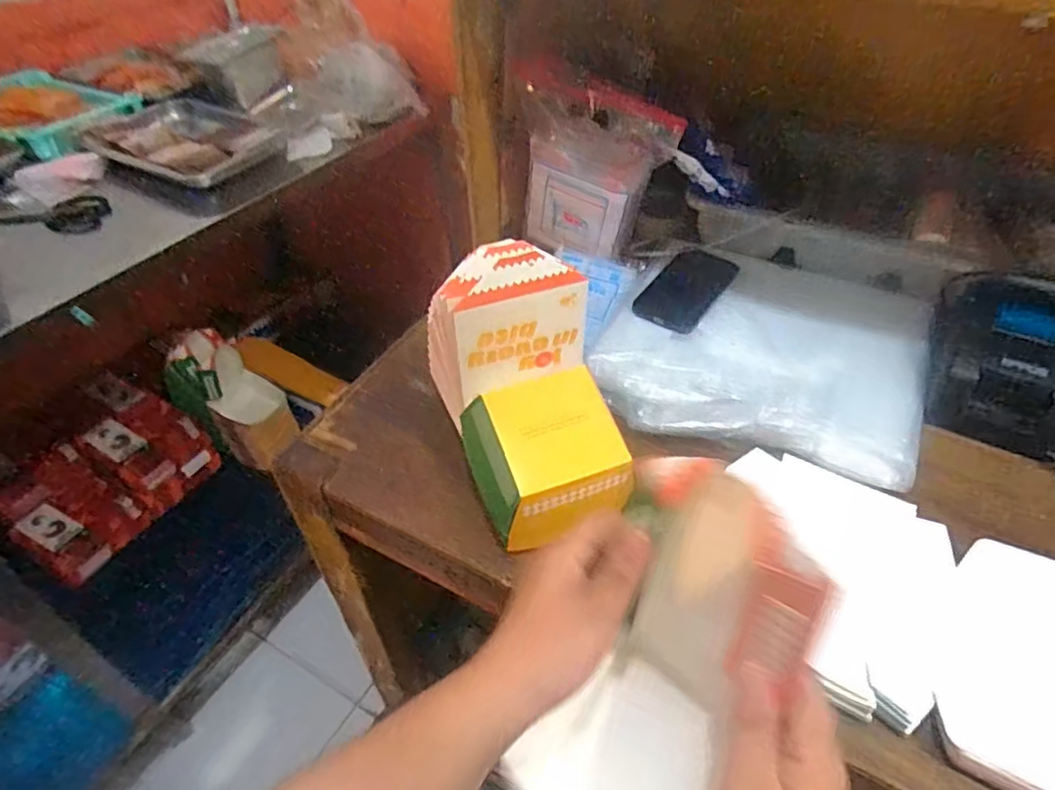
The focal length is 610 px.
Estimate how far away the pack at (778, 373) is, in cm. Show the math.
Opposite edges: (592, 347), (922, 428)
Physical size across the view ≈ 35.6 cm
Size in the image = √((922 − 592)² + (428 − 347)²) = 340 px
Depth = focal length × physical size ÷ size in the image = 610 × 35.6 ÷ 340 = 63.9 cm
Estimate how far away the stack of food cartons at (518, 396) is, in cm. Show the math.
Opposite edges: (485, 244), (559, 534)
Physical size across the view ≈ 23.4 cm
Size in the image = √((559 − 485)² + (534 − 244)²) = 299 px
Depth = focal length × physical size ÷ size in the image = 610 × 23.4 ÷ 299 = 47.7 cm
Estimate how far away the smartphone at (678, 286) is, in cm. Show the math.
Opposite edges: (714, 253), (655, 325)
Physical size across the view ≈ 10.7 cm
Size in the image = √((714 − 655)² + (325 − 253)²) = 93 px
Depth = focal length × physical size ÷ size in the image = 610 × 10.7 ÷ 93 = 70.2 cm
